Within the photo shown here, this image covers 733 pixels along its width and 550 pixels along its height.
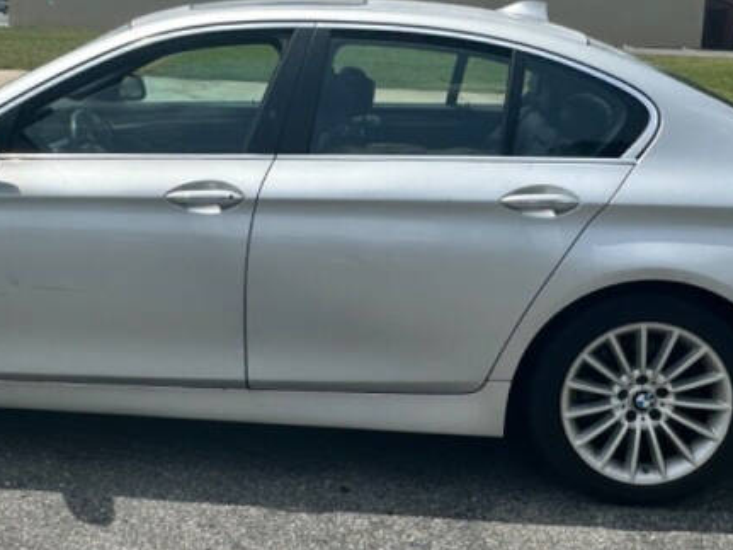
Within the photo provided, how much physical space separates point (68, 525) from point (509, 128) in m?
1.89

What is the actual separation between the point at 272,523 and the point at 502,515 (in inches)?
29.1

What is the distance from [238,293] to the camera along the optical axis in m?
3.48

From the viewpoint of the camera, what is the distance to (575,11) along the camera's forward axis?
4848cm

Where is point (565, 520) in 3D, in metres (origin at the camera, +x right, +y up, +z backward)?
(0.62, -0.77, -3.60)

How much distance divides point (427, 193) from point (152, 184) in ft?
2.91

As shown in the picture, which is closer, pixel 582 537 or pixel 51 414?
pixel 582 537

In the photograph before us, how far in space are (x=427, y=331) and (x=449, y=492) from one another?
0.59 meters

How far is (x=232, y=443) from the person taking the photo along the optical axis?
4.02 meters

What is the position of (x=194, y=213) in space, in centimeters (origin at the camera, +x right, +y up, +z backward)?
(-55, 20, -345)

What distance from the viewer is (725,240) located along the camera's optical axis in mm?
3504

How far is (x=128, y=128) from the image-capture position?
12.3 ft

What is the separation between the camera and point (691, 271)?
11.4 ft

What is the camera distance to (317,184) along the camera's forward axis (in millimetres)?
3479

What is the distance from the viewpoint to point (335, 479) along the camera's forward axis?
3788 millimetres

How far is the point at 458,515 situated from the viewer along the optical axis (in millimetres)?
3582

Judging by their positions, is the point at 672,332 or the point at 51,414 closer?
the point at 672,332

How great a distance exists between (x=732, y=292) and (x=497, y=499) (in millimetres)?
1001

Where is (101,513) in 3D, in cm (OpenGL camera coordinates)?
(-84, -75, -344)

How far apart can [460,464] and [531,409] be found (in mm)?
455
